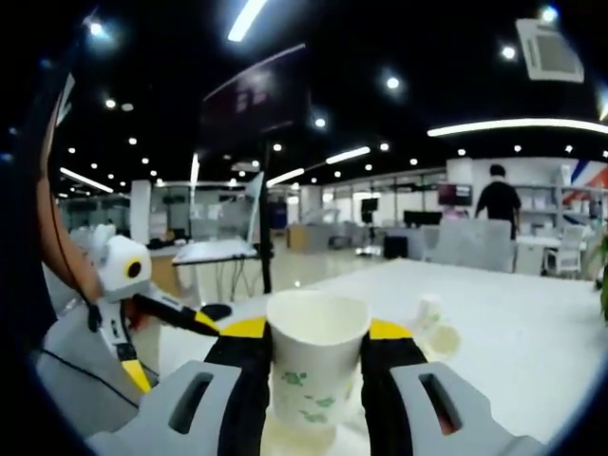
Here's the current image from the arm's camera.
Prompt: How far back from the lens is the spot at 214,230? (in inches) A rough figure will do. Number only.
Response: 243

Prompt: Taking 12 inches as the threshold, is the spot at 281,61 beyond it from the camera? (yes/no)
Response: Yes

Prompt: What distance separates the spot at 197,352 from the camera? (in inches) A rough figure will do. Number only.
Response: 12

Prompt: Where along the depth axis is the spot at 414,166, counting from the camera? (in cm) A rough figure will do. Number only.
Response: 519

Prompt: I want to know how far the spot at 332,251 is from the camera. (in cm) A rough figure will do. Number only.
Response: 594

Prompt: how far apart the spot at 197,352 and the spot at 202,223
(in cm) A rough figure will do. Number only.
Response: 672

